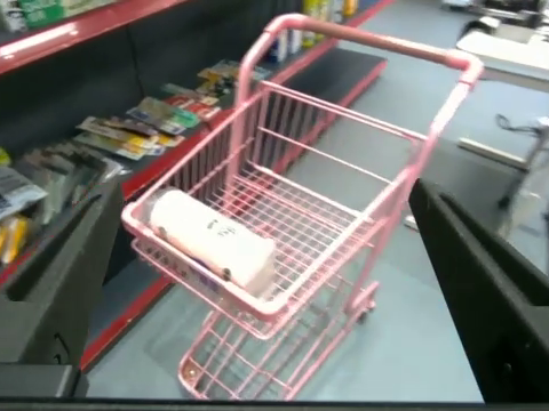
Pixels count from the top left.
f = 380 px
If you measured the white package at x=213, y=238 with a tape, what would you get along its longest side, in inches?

About 8.4 in

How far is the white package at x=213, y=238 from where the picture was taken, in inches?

About 21.4 in

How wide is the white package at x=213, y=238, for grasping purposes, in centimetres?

About 7.6 cm

